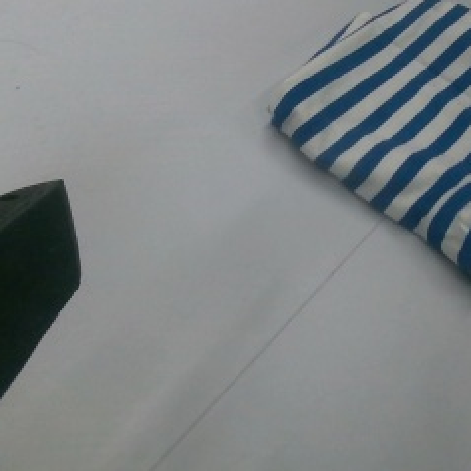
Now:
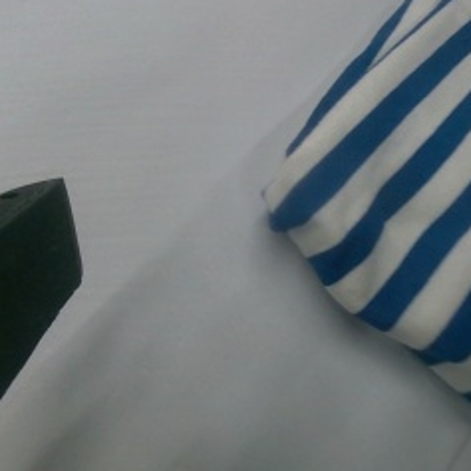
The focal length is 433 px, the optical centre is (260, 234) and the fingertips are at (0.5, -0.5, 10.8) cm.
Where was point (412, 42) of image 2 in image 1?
[348, 40]
